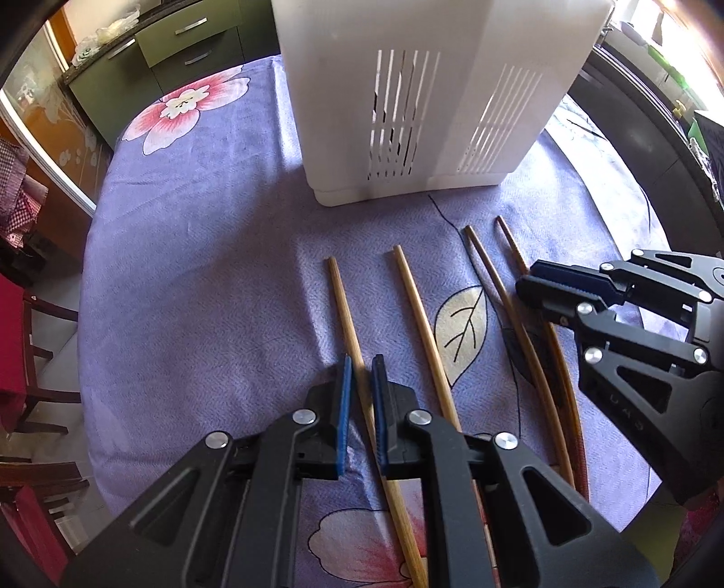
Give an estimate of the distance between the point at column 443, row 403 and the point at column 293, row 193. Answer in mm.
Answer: 145
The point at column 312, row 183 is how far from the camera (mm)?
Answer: 134
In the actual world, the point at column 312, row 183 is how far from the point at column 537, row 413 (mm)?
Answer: 175
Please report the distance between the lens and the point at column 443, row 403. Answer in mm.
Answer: 122
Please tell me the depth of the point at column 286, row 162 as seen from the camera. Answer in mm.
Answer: 168
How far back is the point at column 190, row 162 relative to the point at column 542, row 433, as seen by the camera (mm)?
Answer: 53
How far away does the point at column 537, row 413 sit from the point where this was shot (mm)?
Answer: 123
